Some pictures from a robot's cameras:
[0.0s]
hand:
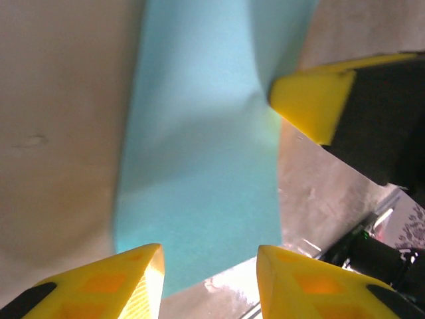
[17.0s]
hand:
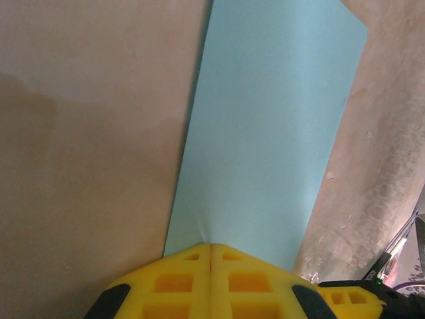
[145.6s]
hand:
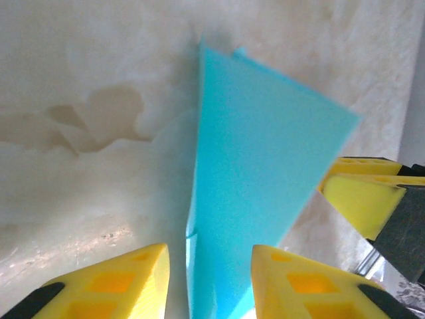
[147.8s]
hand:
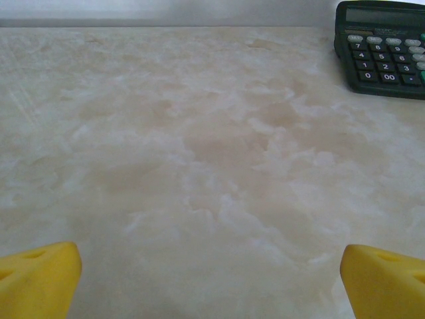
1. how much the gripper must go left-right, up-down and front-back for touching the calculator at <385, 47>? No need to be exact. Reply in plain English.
I can touch the calculator at <385, 47> with my fingertips by moving 200 mm to the right, 60 mm up and 256 mm forward.
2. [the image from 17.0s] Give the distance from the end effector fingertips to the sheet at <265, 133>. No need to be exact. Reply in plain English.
The Euclidean distance from the gripper fingertips to the sheet at <265, 133> is 49 mm.
